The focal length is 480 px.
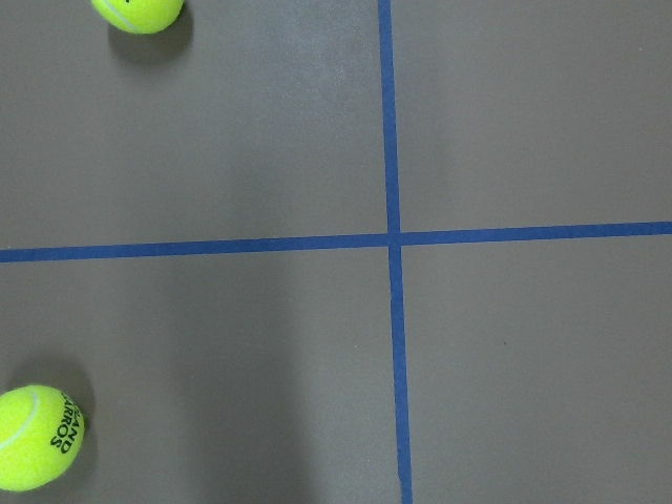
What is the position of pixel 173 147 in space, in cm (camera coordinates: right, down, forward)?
(-12.9, -8.2, 38.5)

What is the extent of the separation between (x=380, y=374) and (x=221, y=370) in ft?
0.408

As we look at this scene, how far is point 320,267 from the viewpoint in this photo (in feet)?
1.247

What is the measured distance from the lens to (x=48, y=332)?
0.380m

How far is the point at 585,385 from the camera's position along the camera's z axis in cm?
37.5

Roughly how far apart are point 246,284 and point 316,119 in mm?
142

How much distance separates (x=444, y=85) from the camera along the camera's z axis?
15.15 inches

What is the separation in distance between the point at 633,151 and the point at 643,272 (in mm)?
95

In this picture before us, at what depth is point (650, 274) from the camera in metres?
0.378

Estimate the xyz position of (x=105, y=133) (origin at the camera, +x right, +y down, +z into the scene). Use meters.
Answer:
(-0.184, -0.093, 0.386)

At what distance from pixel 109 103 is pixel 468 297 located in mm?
324

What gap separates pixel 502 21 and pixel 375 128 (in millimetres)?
133

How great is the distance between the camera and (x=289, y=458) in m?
0.374

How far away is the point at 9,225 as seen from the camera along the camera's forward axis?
1.256 ft

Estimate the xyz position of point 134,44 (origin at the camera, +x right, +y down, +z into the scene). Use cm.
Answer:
(-16.2, -16.5, 38.8)

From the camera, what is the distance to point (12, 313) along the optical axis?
380 millimetres

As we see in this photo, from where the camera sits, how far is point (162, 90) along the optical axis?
387mm

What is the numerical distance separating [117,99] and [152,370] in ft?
0.712
